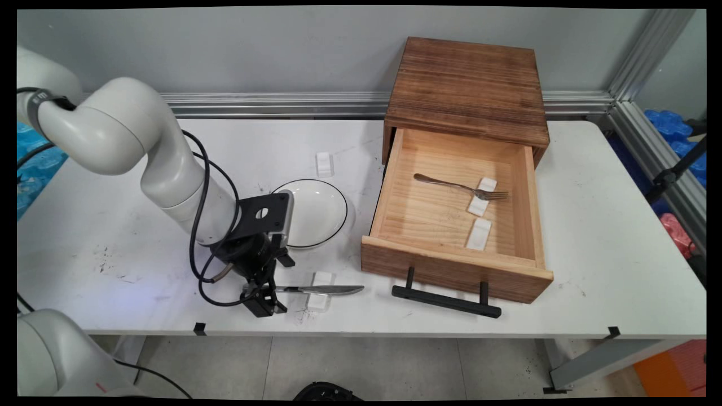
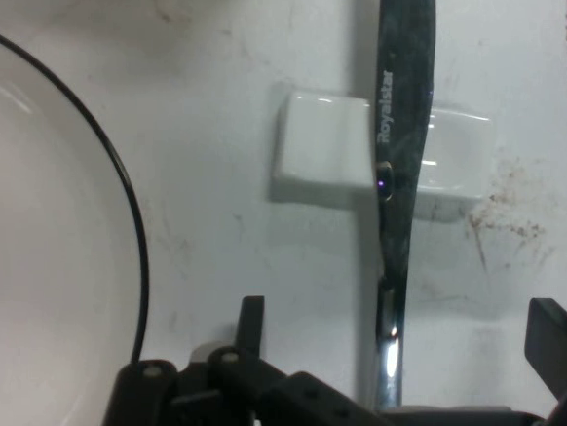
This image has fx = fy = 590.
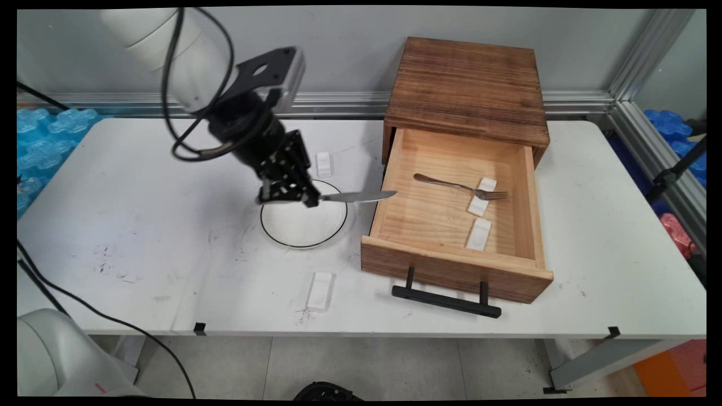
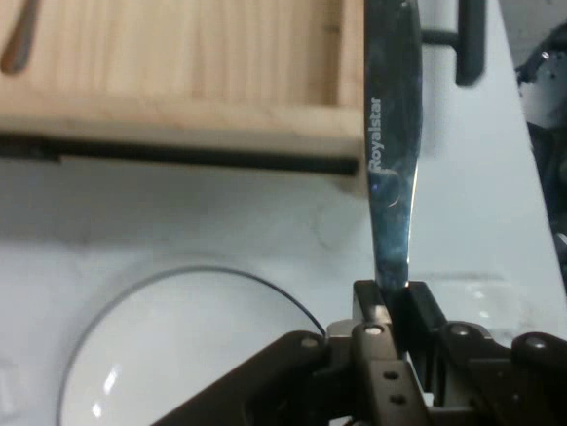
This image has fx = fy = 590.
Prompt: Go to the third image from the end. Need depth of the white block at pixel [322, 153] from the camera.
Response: 19.5 centimeters.

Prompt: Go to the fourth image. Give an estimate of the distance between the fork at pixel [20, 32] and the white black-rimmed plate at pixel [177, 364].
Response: 26.4 centimeters.

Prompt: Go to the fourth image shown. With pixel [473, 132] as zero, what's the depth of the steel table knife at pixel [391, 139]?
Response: -22.6 centimeters.

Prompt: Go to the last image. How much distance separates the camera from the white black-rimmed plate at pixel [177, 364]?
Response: 37.9 centimeters.

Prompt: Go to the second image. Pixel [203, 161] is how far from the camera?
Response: 20.8 centimeters.

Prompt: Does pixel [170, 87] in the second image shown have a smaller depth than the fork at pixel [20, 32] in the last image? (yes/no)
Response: Yes.

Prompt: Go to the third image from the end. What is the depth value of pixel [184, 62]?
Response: 21.0 centimeters.

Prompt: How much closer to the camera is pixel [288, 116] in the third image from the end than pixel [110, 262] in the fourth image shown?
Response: 20.4 centimeters.

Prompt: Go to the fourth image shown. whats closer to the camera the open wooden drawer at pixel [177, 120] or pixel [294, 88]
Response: The open wooden drawer at pixel [177, 120].

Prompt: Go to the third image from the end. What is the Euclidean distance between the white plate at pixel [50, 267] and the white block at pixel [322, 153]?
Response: 10.0 centimeters.

